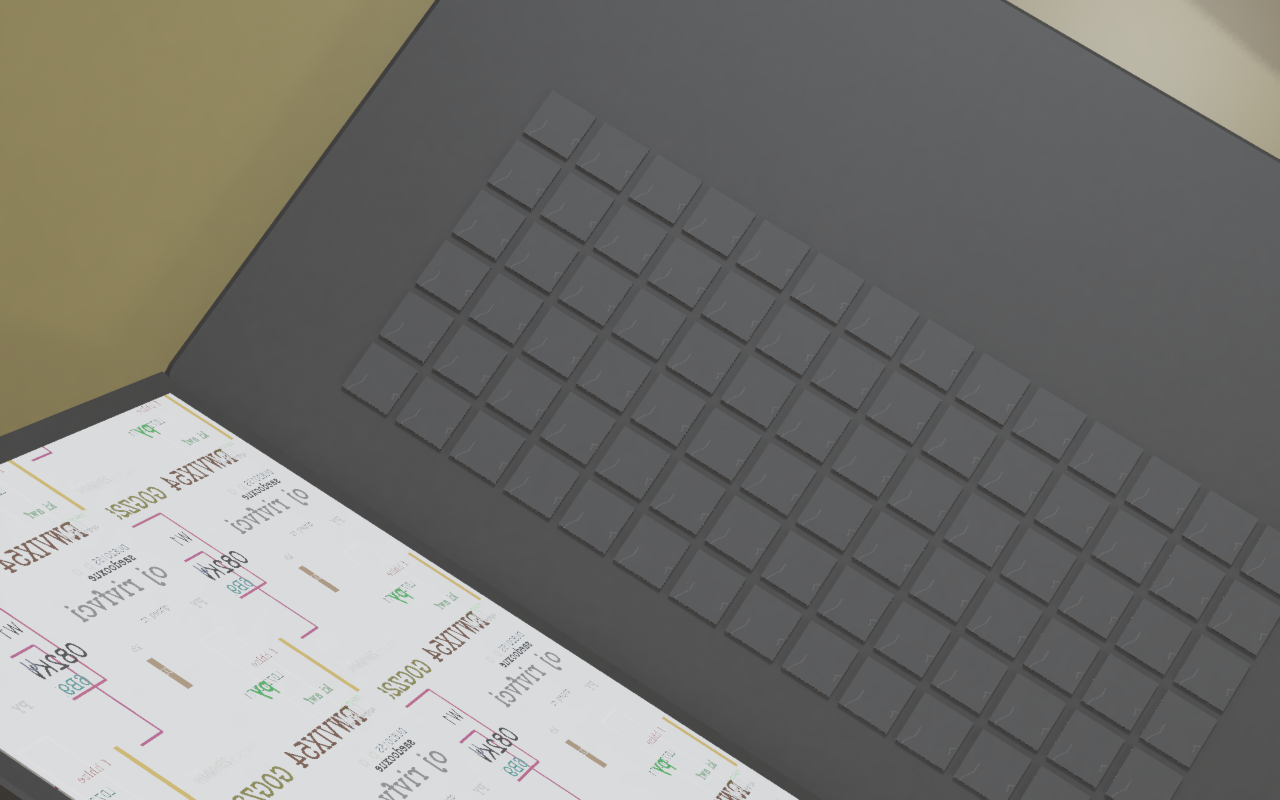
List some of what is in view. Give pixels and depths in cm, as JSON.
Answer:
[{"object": "laptop", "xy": [690, 439], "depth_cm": 77.2}]

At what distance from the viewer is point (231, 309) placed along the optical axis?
785mm

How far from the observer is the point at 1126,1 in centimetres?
82.2

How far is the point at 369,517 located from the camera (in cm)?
76.2

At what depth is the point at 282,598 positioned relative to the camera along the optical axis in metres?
0.692

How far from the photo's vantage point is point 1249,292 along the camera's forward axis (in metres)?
0.783

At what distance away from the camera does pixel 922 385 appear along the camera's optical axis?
776 millimetres

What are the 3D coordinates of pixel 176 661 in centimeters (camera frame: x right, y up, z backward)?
(-11.1, -6.3, -63.8)

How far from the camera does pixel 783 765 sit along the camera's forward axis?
74.6 cm

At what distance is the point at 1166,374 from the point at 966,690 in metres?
0.112

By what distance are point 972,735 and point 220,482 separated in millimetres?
222

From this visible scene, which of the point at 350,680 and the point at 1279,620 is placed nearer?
the point at 350,680

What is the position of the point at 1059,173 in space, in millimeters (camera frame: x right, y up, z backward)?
(125, 68, -794)

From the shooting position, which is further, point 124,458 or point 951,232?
point 951,232

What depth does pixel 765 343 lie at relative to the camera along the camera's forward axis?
2.557 ft

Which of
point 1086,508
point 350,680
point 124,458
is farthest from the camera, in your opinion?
point 1086,508

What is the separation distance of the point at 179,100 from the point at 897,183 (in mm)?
221

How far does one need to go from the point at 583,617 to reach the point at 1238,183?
23.5 cm
